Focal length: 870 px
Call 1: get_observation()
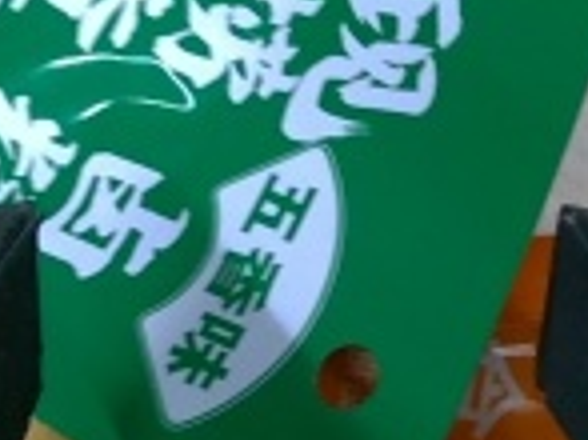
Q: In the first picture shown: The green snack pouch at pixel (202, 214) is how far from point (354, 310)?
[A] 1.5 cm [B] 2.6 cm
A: B
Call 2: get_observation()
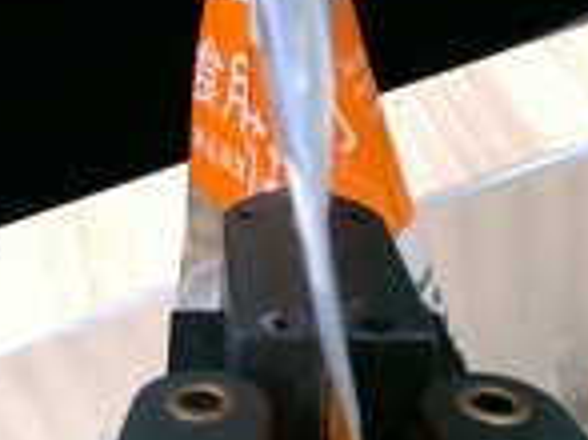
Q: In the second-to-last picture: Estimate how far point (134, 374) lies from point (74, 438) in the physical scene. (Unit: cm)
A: 1.2 cm
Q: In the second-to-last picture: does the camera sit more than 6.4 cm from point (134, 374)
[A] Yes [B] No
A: A
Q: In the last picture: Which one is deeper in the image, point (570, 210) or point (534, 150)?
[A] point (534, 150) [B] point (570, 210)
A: A
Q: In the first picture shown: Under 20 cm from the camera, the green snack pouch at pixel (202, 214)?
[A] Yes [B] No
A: A
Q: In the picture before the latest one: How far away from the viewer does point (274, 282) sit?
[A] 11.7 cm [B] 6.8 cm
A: A
